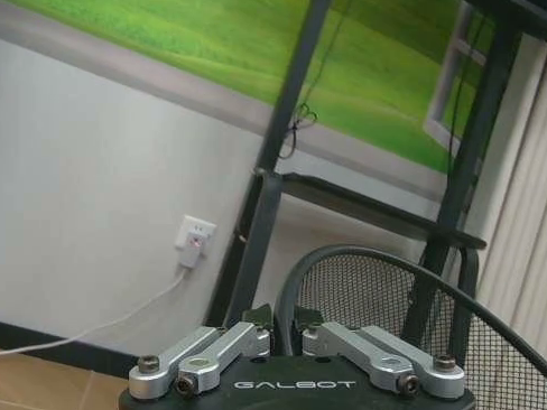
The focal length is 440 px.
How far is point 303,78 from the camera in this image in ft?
3.377

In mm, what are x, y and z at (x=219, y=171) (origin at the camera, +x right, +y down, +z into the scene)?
(-139, -84, 1124)

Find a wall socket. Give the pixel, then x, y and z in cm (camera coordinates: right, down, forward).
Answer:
(195, 240), at (-19.4, 8.8, 109.0)

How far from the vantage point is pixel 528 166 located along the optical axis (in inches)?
46.81

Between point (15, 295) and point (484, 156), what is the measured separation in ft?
4.247

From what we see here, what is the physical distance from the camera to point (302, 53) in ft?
3.375

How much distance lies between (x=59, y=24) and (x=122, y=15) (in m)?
0.146

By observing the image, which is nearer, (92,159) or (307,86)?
(92,159)

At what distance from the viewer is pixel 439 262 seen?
3.790 ft

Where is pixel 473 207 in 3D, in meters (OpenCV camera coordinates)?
(0.561, 0.008, 1.256)

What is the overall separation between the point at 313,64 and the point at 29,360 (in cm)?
100.9

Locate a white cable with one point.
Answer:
[37, 347]

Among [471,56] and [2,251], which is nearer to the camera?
[2,251]

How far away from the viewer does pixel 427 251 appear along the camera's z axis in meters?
1.176

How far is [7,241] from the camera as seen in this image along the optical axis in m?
1.001

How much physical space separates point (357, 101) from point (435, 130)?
0.829 ft

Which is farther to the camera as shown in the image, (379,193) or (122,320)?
(379,193)

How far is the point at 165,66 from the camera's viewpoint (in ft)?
3.561

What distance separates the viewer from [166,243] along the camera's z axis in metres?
1.093
